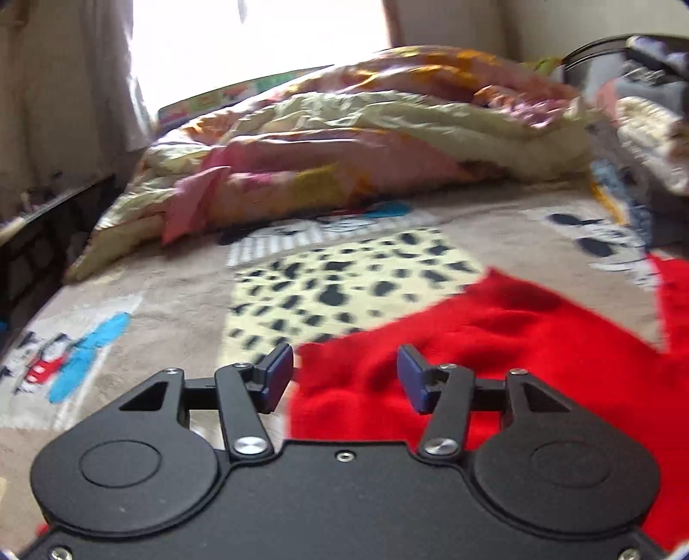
Prompt: Who's closer to the camera, the spot at pixel column 193, row 339 or the spot at pixel column 339, row 35? Tell me briefly.
Response: The spot at pixel column 193, row 339 sits closer.

Prompt: The spot at pixel column 108, row 257 from the spot at pixel column 386, row 185, distance? Tell me briefly.
Response: Around 64.6 centimeters.

Prompt: Could you estimate how much farther the spot at pixel column 382, row 194 is from the camera than the spot at pixel column 486, row 232? Tell me briefly.
Response: 16.8 centimeters, approximately.

Prompt: Work out how far the spot at pixel column 386, row 185 is from the camera's viewpoint. Answer in a sentence.
Response: The camera is 60.0 centimeters from the spot at pixel column 386, row 185.

Prompt: I'd like to know the distance between the spot at pixel column 206, row 175 and the spot at pixel column 339, row 35. Tell me briefly.
Response: About 124.7 centimeters, straight-line.

Prompt: Can you estimate how far the spot at pixel column 382, row 194 is from the spot at pixel column 193, row 339? Tell me briefly.
Response: It's about 43.9 centimeters.

Prompt: Camera-to-spot at pixel column 206, row 175 range? Tell me briefly.
Response: Roughly 60.4 centimeters.

